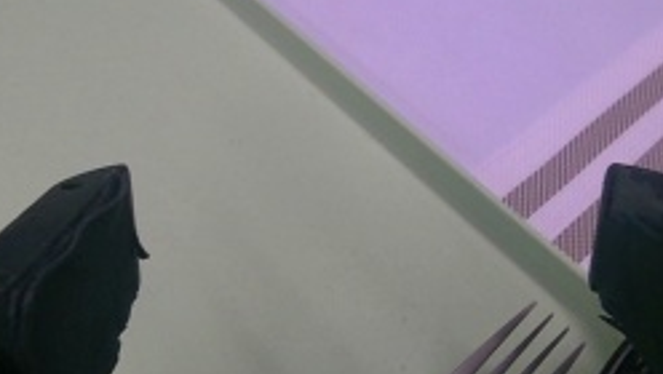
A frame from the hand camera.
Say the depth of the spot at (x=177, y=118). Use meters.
0.228 meters
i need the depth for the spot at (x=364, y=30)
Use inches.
10.5 inches
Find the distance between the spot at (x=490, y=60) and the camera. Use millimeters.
258 millimeters
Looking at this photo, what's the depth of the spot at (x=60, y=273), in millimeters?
68 millimeters
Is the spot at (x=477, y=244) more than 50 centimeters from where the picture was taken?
no
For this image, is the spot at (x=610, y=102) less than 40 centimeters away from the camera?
yes
